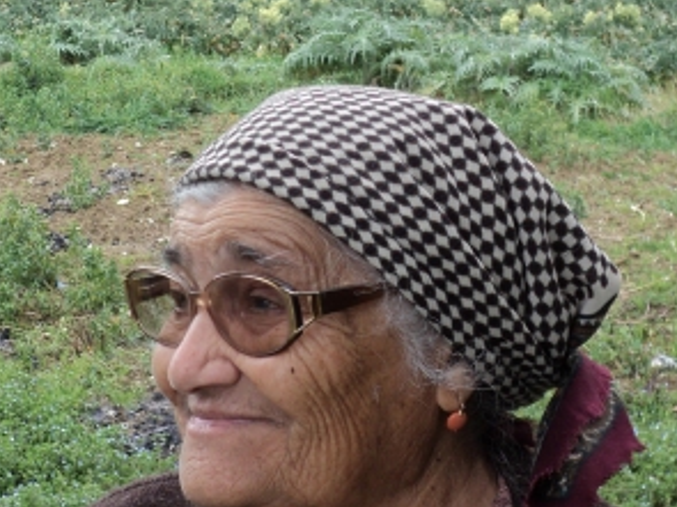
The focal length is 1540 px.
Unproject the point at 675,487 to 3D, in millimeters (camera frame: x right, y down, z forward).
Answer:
(1001, 695, 4671)

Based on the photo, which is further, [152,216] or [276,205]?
[152,216]

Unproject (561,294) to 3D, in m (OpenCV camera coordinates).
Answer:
(0.23, 0.04, 1.61)

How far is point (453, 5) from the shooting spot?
16124 mm

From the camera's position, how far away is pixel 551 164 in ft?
31.1

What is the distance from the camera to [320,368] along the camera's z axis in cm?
165

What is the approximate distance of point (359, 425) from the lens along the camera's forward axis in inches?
66.2

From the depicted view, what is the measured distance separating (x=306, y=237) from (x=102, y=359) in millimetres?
4457

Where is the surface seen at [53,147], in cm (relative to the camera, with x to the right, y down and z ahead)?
(-187, -69, 1004)

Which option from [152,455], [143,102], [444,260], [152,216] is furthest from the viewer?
[143,102]

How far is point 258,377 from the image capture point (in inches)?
64.8

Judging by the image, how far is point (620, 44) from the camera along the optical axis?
13543 mm

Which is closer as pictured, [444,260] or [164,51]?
[444,260]

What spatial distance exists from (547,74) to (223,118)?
249 centimetres

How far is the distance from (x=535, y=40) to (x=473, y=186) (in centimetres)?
1061

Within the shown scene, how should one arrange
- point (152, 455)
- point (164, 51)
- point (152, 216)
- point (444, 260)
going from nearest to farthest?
point (444, 260), point (152, 455), point (152, 216), point (164, 51)

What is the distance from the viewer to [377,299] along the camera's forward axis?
1596 millimetres

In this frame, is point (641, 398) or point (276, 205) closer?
point (276, 205)

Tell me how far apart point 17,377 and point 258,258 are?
420 centimetres

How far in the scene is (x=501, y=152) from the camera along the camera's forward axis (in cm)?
157

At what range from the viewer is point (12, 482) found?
472 cm

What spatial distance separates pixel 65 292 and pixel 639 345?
2465mm

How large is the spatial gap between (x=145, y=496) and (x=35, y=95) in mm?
9895
